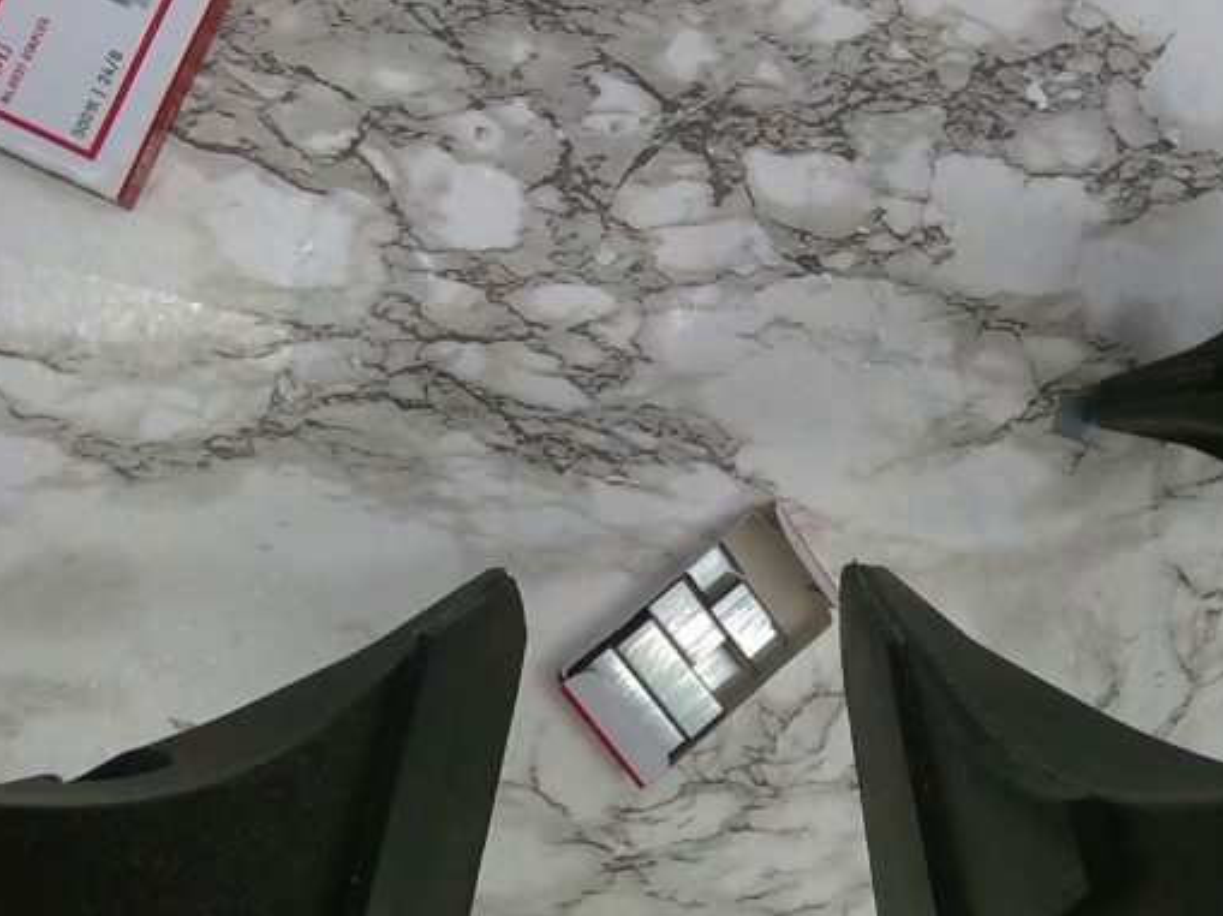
Question: How far is the red-and-white printed box at (87, 1) from where the picture was taken?
[A] 46 millimeters
[B] 93 millimeters
[C] 189 millimeters
Answer: C

Question: Would you mind estimating how wide the small box at (755, 599) is?
[A] 81 millimeters
[B] 332 millimeters
[C] 40 millimeters
[D] 164 millimeters
Answer: C

Question: Determine the length of the small box at (755, 599).
[A] 76 millimeters
[B] 43 millimeters
Answer: A

